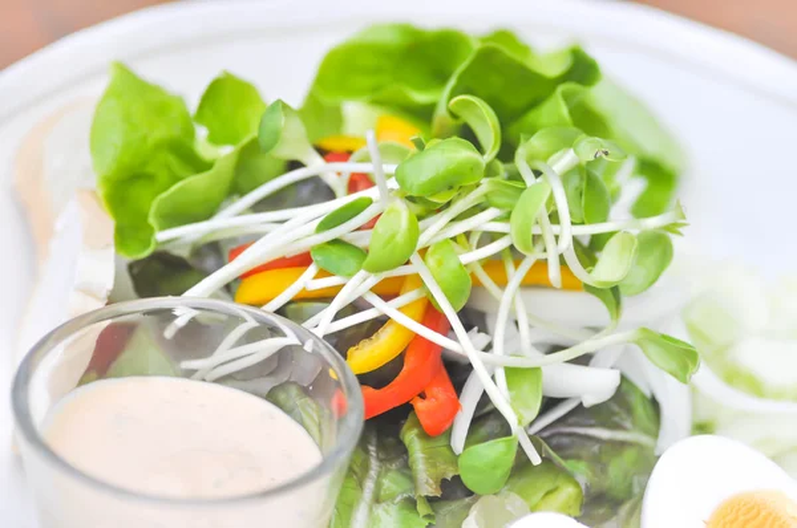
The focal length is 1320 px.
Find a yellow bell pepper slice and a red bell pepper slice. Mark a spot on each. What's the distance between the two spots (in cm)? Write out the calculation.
Yellow bell pepper slice: at (384, 287), depth ~ 30.9 cm
Red bell pepper slice: at (411, 370), depth ~ 29.5 cm
Difference in the image plane ~ 1.9 cm
Depth difference = 30.9 - 29.5 = 1.4 cm
Distance = sqrt(difference in the image plane**2 + depth difference**2) = sqrt(1.9**2 + 1.4**2) = 2.4 cm
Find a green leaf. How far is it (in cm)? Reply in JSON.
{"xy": [140, 154], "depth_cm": 33.7}
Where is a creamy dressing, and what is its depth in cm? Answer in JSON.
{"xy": [179, 438], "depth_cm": 25.5}
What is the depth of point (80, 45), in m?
0.38
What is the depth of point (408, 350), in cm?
29.9
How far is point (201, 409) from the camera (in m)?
0.26
